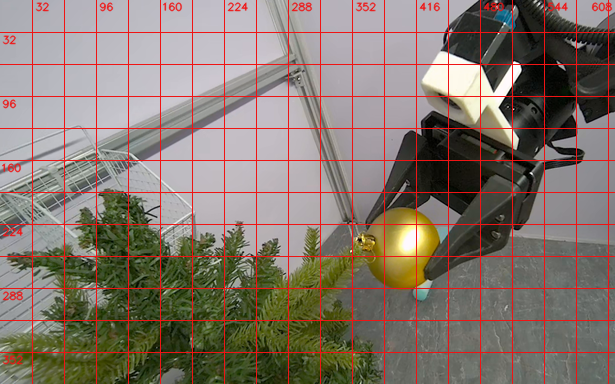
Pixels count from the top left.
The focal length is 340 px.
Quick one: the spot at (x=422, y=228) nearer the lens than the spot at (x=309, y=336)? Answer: Yes
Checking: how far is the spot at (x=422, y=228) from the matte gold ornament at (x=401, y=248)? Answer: Measured in 3D, the distance from the spot at (x=422, y=228) to the matte gold ornament at (x=401, y=248) is 0.020 m.
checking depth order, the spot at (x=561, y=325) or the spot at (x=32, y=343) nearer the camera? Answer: Between the spot at (x=561, y=325) and the spot at (x=32, y=343), the lens is nearest to the spot at (x=32, y=343).
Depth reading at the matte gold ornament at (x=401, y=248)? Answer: In camera coordinates, the matte gold ornament at (x=401, y=248) has a depth of 0.217 m.
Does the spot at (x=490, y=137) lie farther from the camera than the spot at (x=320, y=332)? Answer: No
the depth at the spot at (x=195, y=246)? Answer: The depth at the spot at (x=195, y=246) is 0.272 m.
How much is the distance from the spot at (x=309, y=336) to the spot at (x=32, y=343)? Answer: The actual distance between the spot at (x=309, y=336) and the spot at (x=32, y=343) is close to 0.164 m.
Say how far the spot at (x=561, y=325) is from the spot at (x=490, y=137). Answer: The Euclidean distance from the spot at (x=561, y=325) to the spot at (x=490, y=137) measures 0.393 m.
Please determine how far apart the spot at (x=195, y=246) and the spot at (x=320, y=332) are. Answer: The estimated distance from the spot at (x=320, y=332) to the spot at (x=195, y=246) is 0.119 m.
